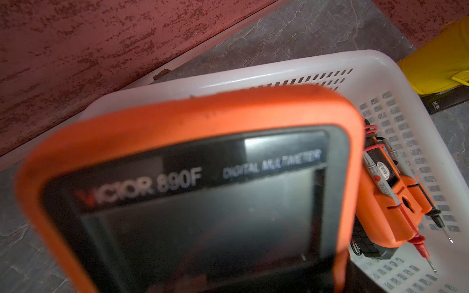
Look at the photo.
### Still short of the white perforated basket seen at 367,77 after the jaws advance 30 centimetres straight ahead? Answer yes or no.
no

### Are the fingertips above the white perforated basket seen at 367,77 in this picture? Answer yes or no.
no

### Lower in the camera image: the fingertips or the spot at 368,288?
the spot at 368,288

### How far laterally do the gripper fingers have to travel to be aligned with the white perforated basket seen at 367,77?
right by 0.176 metres

